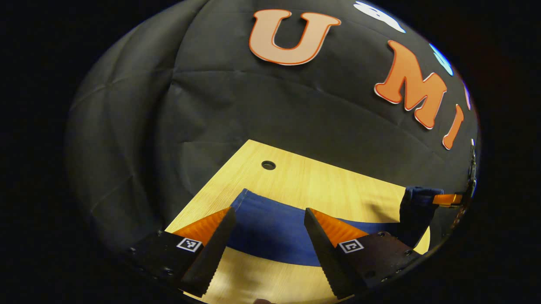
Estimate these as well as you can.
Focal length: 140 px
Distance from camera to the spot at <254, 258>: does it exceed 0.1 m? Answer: Yep
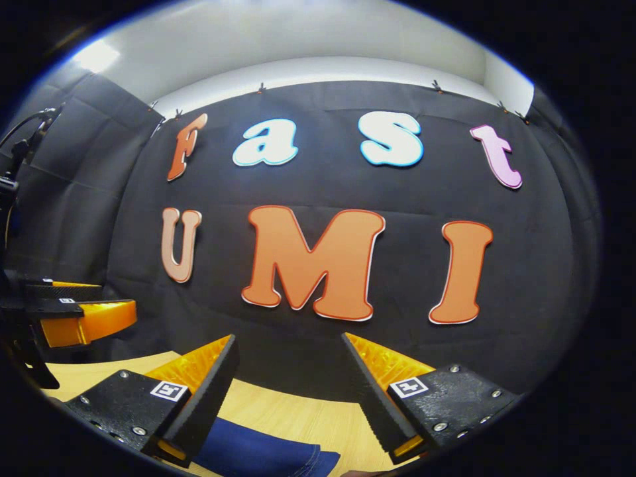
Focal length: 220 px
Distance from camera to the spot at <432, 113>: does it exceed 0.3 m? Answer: Yep
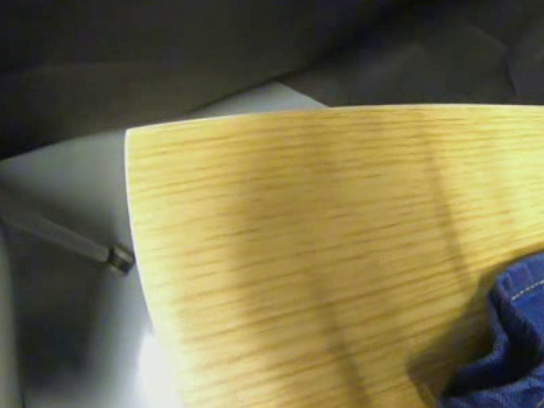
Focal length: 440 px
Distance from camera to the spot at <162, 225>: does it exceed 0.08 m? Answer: Yep
